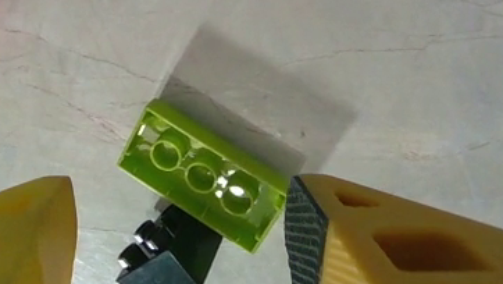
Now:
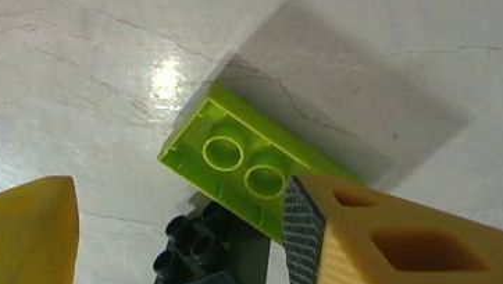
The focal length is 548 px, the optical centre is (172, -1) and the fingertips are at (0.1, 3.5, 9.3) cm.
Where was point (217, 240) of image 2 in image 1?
[165, 228]
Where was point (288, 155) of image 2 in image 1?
[218, 154]
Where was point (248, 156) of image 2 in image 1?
[184, 157]
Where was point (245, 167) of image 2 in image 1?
[184, 166]
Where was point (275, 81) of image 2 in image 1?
[204, 94]
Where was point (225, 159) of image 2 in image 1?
[168, 161]
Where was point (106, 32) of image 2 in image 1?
[76, 67]
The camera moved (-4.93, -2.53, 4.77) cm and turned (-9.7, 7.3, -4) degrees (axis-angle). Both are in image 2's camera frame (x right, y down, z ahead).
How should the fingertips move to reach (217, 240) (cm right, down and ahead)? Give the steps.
Same point in image 1: (165, 228)
Lens distortion: small
Without the rotation = (165, 228) rotated by (9.7, -7.3, 4) degrees = (85, 124)
Disparity in x = 85 − 217 = -132 px
Pixels from centre = 85 − 172 = -87 px
Depth = (focal length × move right − pixels from centre × move ahead) ÷ disparity = (548 × (-4.93) − (-87) × 4.77) ÷ (-132) = (-2701.64 − (-414.99)) ÷ (-132) = -2286.65 ÷ (-132) = 17.3 cm
Right of the camera = (x − centre x) × depth ÷ focal length = (217 − 172) × 17.3 ÷ 548 = 1.4 cm
Down from the camera = (y − centre y) × depth ÷ focal length = (240 − (-1)) × 17.3 ÷ 548 = 7.6 cm
Offset = (right, down, depth) − fingertips = (1.4, 7.6, 17.3) − (0.1, 3.5, 9.3) = (1.3, 4.1, 8.0) cm
Between the fingers? no
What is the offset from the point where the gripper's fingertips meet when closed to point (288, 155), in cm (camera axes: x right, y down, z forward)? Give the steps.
Same point in image 1: (218, 154)
Lens distortion: small
Without the rotation = (218, 154) rotated by (9.7, -7.3, 4) degrees = (140, 58)
Disparity in x = 140 − 288 = -148 px
Pixels from centre = 140 − 172 = -32 px
Depth = (focal length × move right − pixels from centre × move ahead) ÷ disparity = (548 × (-4.93) − (-32) × 4.77) ÷ (-148) = (-2701.64 − (-152.64)) ÷ (-148) = -2549 ÷ (-148) = 17.2 cm
Right of the camera = (x − centre x) × depth ÷ focal length = (288 − 172) × 17.2 ÷ 548 = 3.6 cm
Down from the camera = (y − centre y) × depth ÷ focal length = (155 − (-1)) × 17.2 ÷ 548 = 4.9 cm
Offset = (right, down, depth) − fingertips = (3.6, 4.9, 17.2) − (0.1, 3.5, 9.3) = (3.5, 1.4, 7.9) cm
Between the fingers? no
